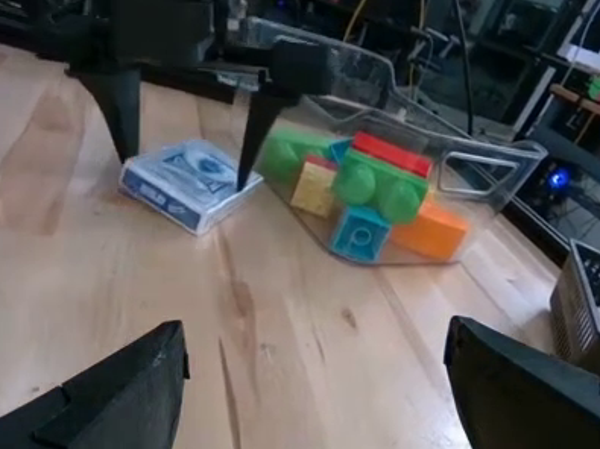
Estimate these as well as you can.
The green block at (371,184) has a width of 3cm.
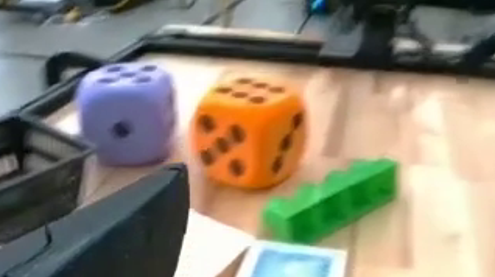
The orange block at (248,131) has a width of 10cm.
